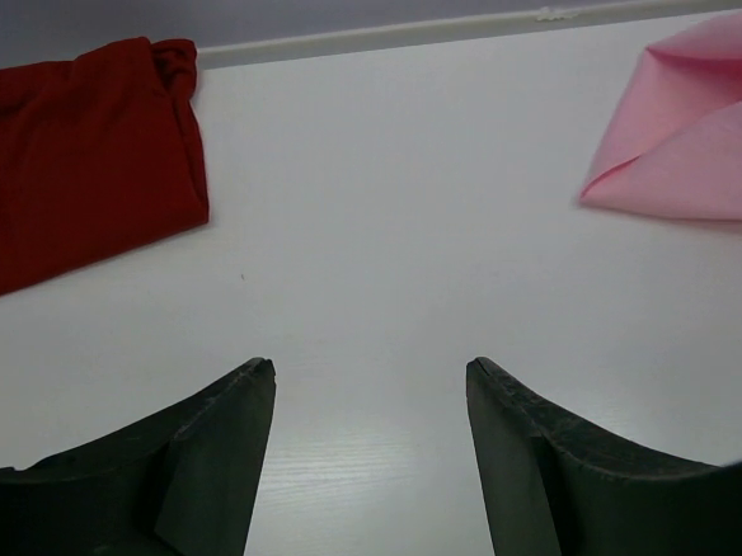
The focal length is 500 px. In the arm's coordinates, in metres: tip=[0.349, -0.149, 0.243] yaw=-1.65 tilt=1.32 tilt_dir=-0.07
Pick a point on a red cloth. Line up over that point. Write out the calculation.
Red cloth: pixel (93, 158)
Going straight down, the gripper lands at: (396, 466)
Error right in the image: about -0.262 m
Error up in the image: about 0.260 m
Image right, in the arm's axes = (cos(yaw), sin(yaw)) = (cos(-1.65), sin(-1.65)) = (-0.079, -0.997)
Image up, in the arm's axes = (-sin(yaw), cos(yaw)) = (0.997, -0.079)
Move = error right * image right + error up * image up = -0.262 * (-0.079, -0.997) + 0.260 * (0.997, -0.079) = (0.280, 0.241) m
Target = tip + move = (0.349, -0.149) + (0.280, 0.241) = (0.629, 0.092) m
Length of the move = sqrt(0.280^2 + 0.241^2) = 0.369 m
Lined up to begin with (within 0.02 m)? 0.369 >= 0.02, so no
